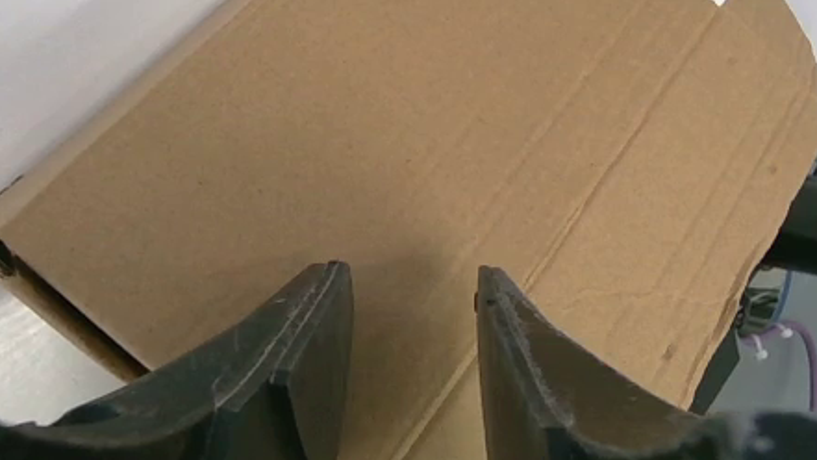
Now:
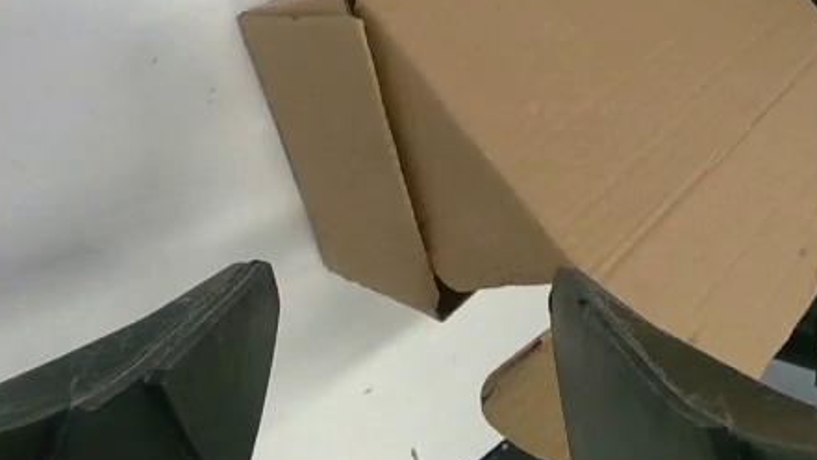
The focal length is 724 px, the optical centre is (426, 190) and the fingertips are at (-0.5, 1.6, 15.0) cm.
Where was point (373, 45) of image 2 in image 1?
[48, 287]
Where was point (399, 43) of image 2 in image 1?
[63, 291]
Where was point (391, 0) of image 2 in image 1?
[52, 233]
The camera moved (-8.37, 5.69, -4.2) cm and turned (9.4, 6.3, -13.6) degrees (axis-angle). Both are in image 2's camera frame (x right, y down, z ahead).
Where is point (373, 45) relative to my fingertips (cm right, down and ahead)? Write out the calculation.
Match in image 1: (48, 287)
Lens distortion: small
With the camera's turn undone = (48, 287) rotated by (-9.4, -6.3, 13.6) degrees = (-100, 309)
Disparity in x = -100 - 373 = -473 px
Pixels from centre = -100 - 426 = -526 px
Depth = (focal length · move right - pixels from centre · move ahead) / disparity = (724 · (-8.37) - (-526) · (-4.2)) / (-473) = (-6059.88 - 2209.2) / (-473) = -8269.08 / (-473) = 17.5 cm
Right of the camera = (x - centre x) · depth / focal length = (373 - 426) · 17.5 / 724 = -1.3 cm
Down from the camera = (y - centre y) · depth / focal length = (45 - 190) · 17.5 / 724 = -3.5 cm
Offset = (right, down, depth) - fingertips = (-1.3, -3.5, 17.5) - (-0.5, 1.6, 15.0) = (-0.8, -5.1, 2.5) cm
Is that point where the fingertips would close? no
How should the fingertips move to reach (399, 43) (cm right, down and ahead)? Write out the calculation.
Match in image 1: (63, 291)
Lens distortion: small
With the camera's turn undone = (63, 291) rotated by (-9.4, -6.3, 13.6) degrees = (-85, 318)
Disparity in x = -85 - 399 = -484 px
Pixels from centre = -85 - 426 = -511 px
Depth = (focal length · move right - pixels from centre · move ahead) / disparity = (724 · (-8.37) - (-511) · (-4.2)) / (-484) = (-6059.88 - 2146.2) / (-484) = -8206.08 / (-484) = 17.0 cm
Right of the camera = (x - centre x) · depth / focal length = (399 - 426) · 17.0 / 724 = -0.6 cm
Down from the camera = (y - centre y) · depth / focal length = (43 - 190) · 17.0 / 724 = -3.5 cm
Offset = (right, down, depth) - fingertips = (-0.6, -3.5, 17.0) - (-0.5, 1.6, 15.0) = (-0.1, -5.1, 2.0) cm
Is that point where the fingertips would close? no
